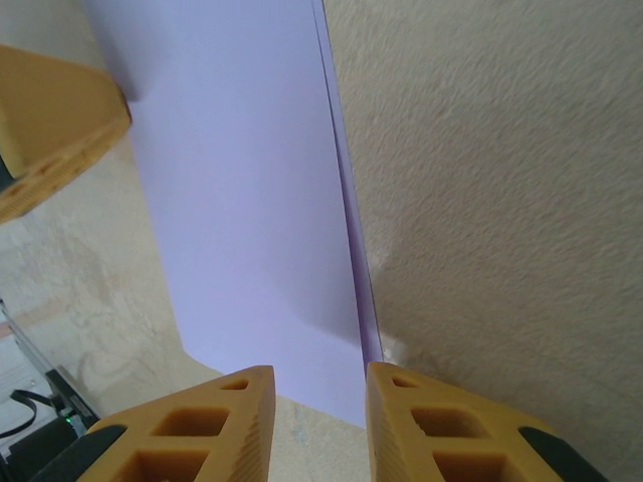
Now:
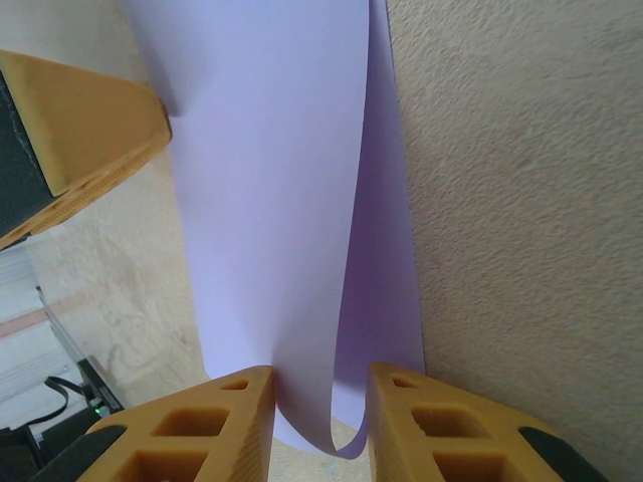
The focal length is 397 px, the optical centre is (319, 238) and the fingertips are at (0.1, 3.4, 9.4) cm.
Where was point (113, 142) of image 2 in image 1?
[72, 124]
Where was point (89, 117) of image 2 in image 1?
[47, 99]
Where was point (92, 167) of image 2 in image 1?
[51, 148]
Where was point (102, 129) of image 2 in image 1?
[61, 111]
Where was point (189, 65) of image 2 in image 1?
[145, 49]
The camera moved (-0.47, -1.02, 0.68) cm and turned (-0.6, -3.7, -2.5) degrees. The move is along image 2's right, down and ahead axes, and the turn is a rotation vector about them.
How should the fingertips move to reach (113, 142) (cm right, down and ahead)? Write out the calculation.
Same point in image 1: (72, 124)
Lens distortion: small
Corrected for the turn = (72, 124) rotated by (0.6, 3.7, 2.5) degrees = (111, 114)
Parallax in y = 114 - 142 = -28 px
Pixels from centre = 114 - 238 = -124 px
Depth = (focal length * move down - pixels from centre * move ahead) / parallax = (397 * (-1.02) - (-124) * 0.68) / (-28) = (-404.94 - (-84.32)) / (-28) = -320.62 / (-28) = 11.5 cm
Right of the camera = (x - centre x) * depth / focal length = (113 - 319) * 11.5 / 397 = -6.0 cm
Down from the camera = (y - centre y) * depth / focal length = (142 - 238) * 11.5 / 397 = -2.8 cm
From the fingertips = (right, down, depth) - fingertips = (-6.0, -2.8, 11.5) - (0.1, 3.4, 9.4) = (-6.1, -6.2, 2.1) cm
Would closing now pinch that exact spot? no
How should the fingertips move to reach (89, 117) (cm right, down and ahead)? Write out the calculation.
Same point in image 1: (47, 99)
Lens distortion: small
Corrected for the turn = (47, 99) rotated by (0.6, 3.7, 2.5) degrees = (88, 89)
Parallax in y = 89 - 117 = -28 px
Pixels from centre = 89 - 238 = -149 px
Depth = (focal length * move down - pixels from centre * move ahead) / parallax = (397 * (-1.02) - (-149) * 0.68) / (-28) = (-404.94 - (-101.32)) / (-28) = -303.62 / (-28) = 10.8 cm
Right of the camera = (x - centre x) * depth / focal length = (89 - 319) * 10.8 / 397 = -6.3 cm
Down from the camera = (y - centre y) * depth / focal length = (117 - 238) * 10.8 / 397 = -3.3 cm
From the fingertips = (right, down, depth) - fingertips = (-6.3, -3.3, 10.8) - (0.1, 3.4, 9.4) = (-6.4, -6.7, 1.4) cm
Would closing now pinch that exact spot? no
